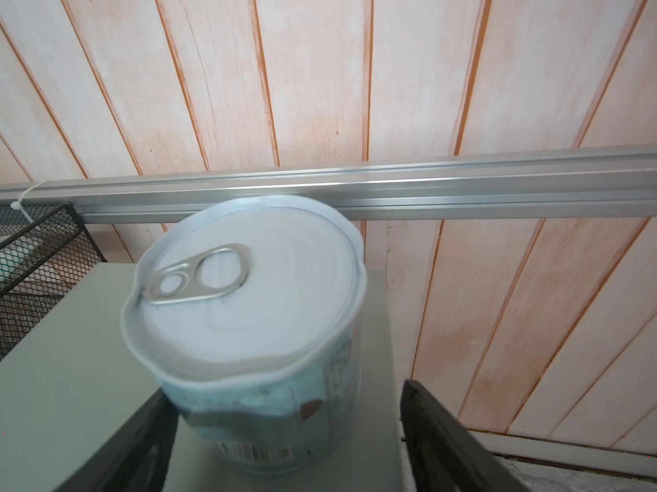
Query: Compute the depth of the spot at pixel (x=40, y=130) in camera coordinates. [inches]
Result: It's about 8.9 inches away.
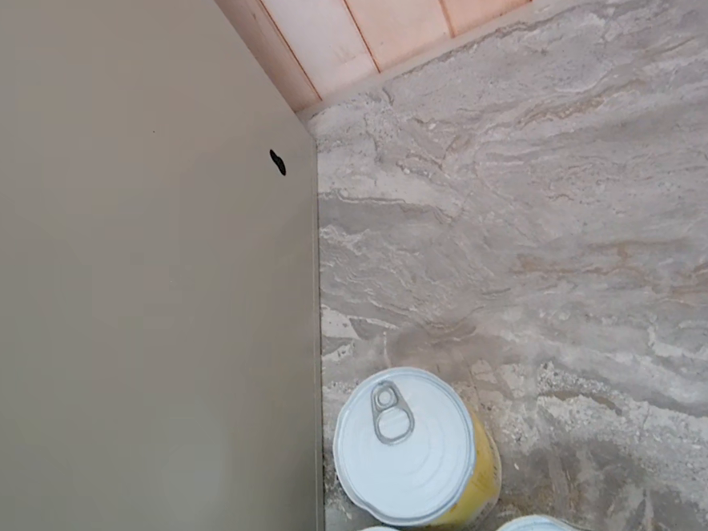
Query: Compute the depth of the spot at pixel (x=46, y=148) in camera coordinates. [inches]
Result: It's about 8.0 inches away.
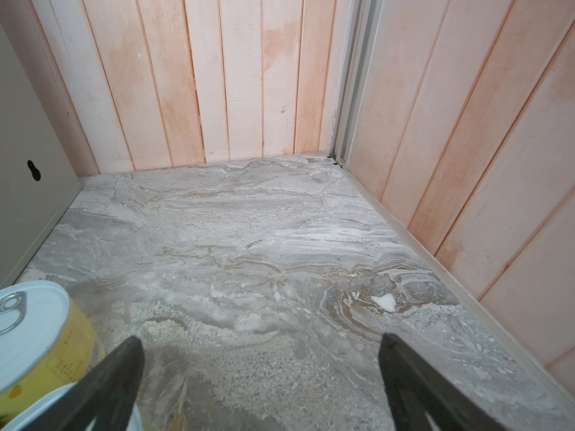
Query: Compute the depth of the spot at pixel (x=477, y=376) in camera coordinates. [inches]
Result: It's about 8.0 inches away.
